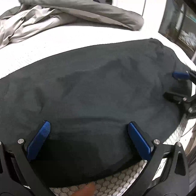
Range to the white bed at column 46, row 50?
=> approximately 265 millimetres
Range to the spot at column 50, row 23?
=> approximately 366 millimetres
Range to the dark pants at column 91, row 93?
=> approximately 141 millimetres
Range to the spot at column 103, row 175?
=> approximately 82 millimetres
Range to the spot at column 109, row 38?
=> approximately 374 millimetres
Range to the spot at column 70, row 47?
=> approximately 279 millimetres
